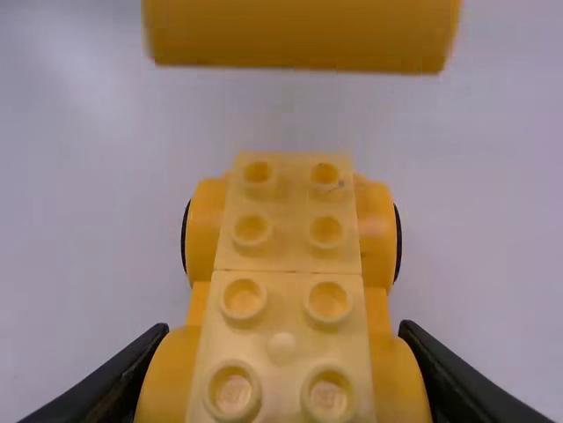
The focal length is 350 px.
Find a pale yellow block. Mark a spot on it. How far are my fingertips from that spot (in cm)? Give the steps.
Where the fingertips would meet: pixel (285, 342), depth ≈ 9.5 cm
Pale yellow block: pixel (276, 328), depth ≈ 6.6 cm
Ahead = object depth − fingertip depth = 6.6 − 9.5 = -2.9 cm
Right of the fingertips ≈ -0.2 cm
Down from the fingertips ≈ -1.3 cm
Straight-line distance = √(ahead² + right² + down²) = √((-2.9)² + (-0.2)² + (-1.3)²) = 3.2 cm
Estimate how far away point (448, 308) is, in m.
0.115
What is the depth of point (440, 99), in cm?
18.9
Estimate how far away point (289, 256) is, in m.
0.076
